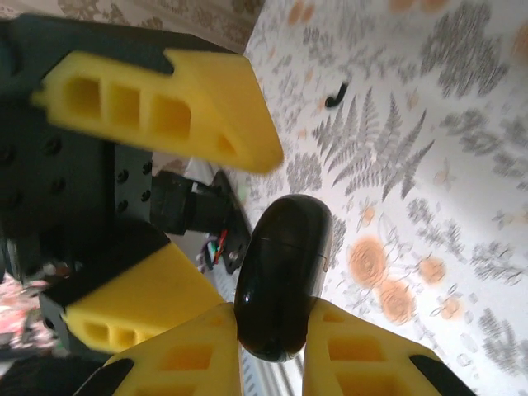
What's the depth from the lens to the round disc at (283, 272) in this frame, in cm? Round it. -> 8 centimetres, roughly.
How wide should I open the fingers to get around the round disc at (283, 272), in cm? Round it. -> Looks like 2 centimetres.
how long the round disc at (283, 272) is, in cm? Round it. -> I'd put the round disc at (283, 272) at 5 centimetres.
